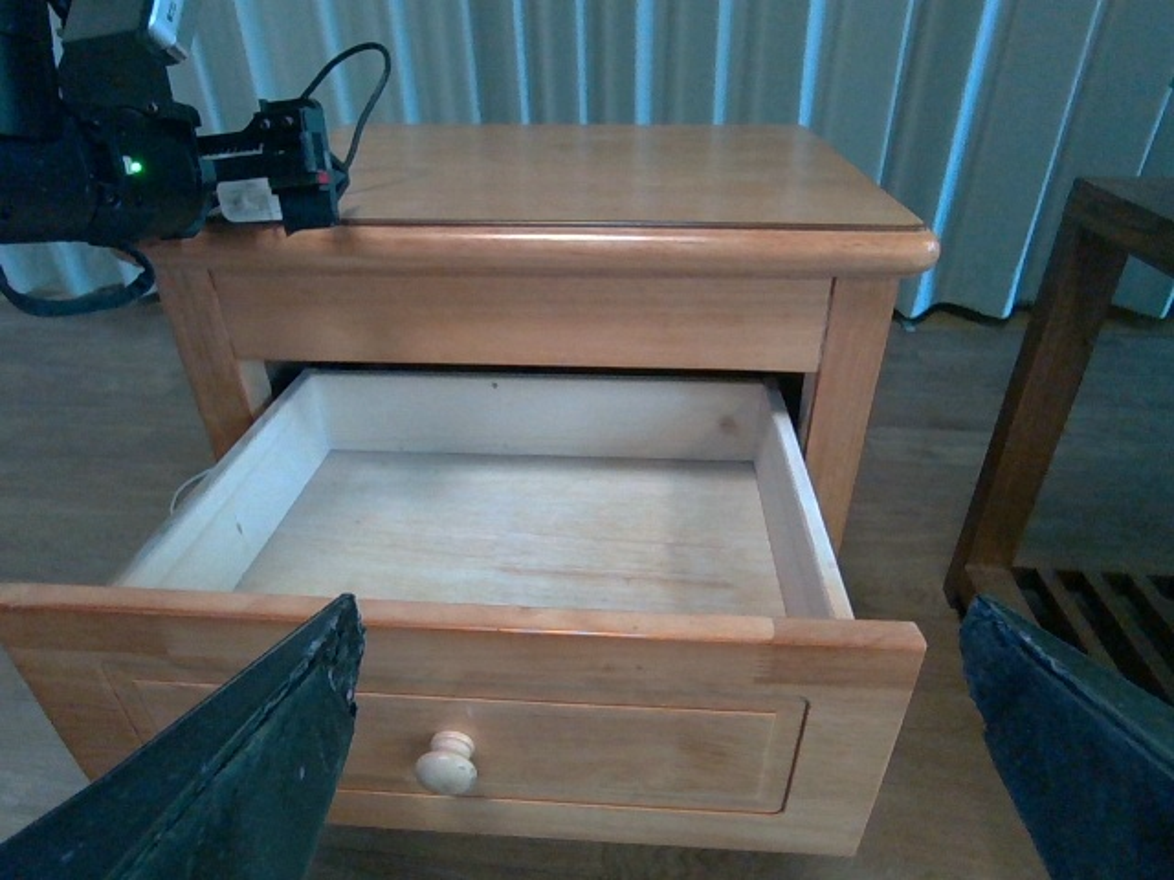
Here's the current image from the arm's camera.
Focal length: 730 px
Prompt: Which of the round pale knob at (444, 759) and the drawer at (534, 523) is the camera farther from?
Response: The drawer.

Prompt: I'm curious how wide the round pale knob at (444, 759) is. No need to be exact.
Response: ~2 centimetres.

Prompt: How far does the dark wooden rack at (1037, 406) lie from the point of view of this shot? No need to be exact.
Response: ~69 centimetres.

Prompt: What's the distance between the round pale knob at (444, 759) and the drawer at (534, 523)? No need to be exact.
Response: ~21 centimetres.

